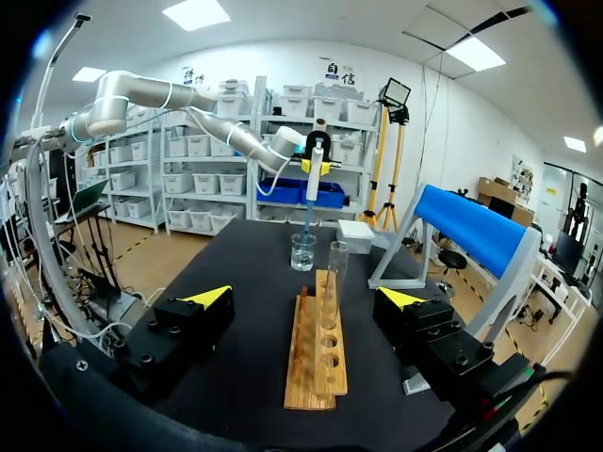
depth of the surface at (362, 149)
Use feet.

7.0 ft

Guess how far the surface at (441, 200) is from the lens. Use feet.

1.0 ft

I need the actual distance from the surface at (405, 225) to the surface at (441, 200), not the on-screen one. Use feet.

0.4 ft

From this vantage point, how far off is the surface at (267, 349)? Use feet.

0.9 ft

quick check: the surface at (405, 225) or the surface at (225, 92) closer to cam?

the surface at (405, 225)

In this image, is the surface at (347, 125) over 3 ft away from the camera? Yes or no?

yes

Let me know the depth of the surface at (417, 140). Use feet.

7.1 ft

